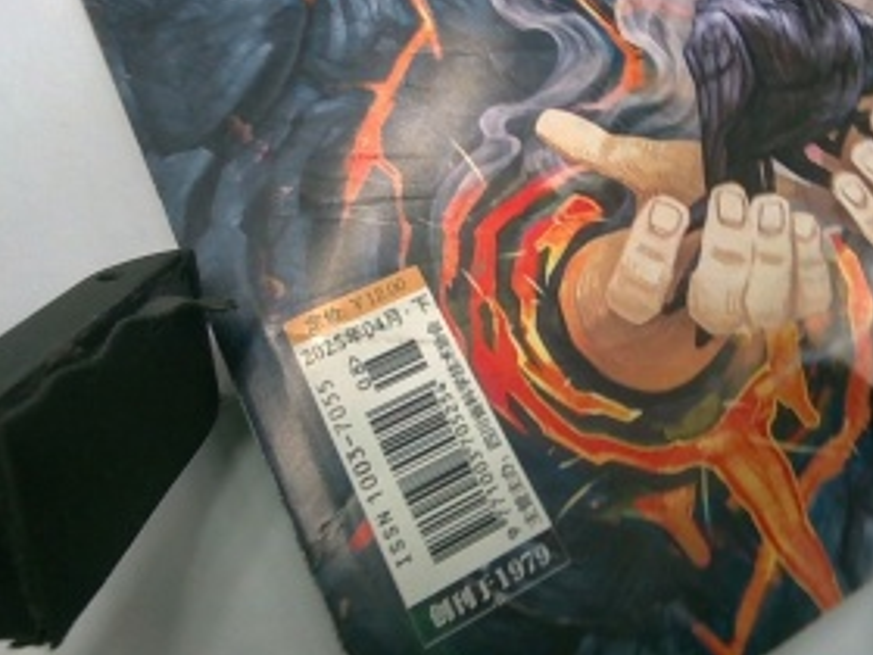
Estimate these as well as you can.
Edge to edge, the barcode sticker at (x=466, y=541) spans 0.8 in.
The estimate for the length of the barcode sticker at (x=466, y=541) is 1.7 in.
